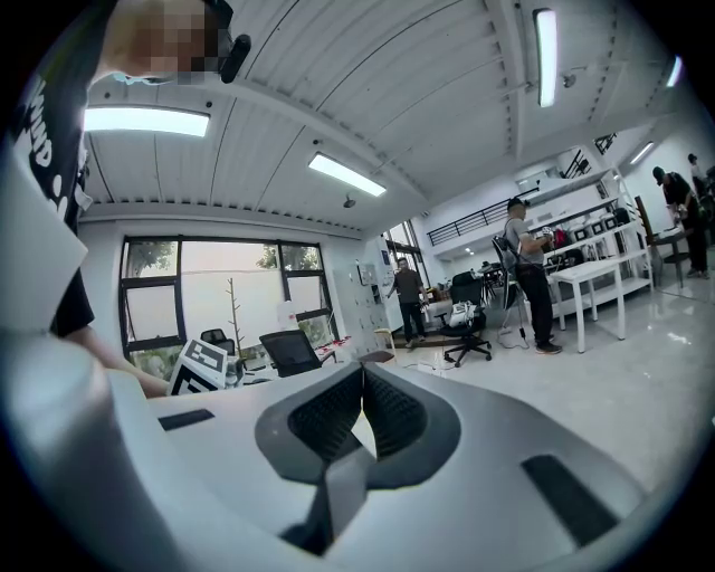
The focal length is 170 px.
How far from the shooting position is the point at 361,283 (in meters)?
3.403

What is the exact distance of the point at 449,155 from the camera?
2.142m

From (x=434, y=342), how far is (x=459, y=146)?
3238 millimetres

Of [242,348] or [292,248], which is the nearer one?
[242,348]

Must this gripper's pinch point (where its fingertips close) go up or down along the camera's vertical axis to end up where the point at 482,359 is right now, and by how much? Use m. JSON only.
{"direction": "down", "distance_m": 0.906}

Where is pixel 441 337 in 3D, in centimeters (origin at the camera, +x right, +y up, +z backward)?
(145.4, -98.8, -278.0)

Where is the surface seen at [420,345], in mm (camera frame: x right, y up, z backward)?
(1110, -1167, -2927)

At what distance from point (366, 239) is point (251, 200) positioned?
113.63 inches

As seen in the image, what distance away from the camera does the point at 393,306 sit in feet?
12.900

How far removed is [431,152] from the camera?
80.88 inches

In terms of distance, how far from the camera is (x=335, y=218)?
3510 mm

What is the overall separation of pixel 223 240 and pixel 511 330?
5.016 m

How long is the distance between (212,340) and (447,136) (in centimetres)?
424.8

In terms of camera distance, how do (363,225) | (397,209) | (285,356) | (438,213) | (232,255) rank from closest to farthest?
1. (285,356)
2. (232,255)
3. (397,209)
4. (363,225)
5. (438,213)

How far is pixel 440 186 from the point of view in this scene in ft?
9.737

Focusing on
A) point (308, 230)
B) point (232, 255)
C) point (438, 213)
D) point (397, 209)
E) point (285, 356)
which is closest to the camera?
point (285, 356)

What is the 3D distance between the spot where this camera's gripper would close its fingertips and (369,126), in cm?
233.8

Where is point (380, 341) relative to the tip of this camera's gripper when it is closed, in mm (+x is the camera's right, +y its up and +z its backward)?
(415, -1154, -3257)

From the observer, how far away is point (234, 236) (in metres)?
2.520

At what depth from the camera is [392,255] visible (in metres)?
5.195

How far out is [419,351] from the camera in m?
2.732

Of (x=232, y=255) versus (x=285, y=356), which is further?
(x=232, y=255)

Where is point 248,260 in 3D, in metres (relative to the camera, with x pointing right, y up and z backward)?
(-2.010, 0.395, -2.700)

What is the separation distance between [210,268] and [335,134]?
264.7cm

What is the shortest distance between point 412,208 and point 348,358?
3.328 m

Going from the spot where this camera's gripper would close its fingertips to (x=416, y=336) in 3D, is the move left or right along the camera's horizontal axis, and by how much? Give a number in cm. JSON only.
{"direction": "right", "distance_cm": 110.5}
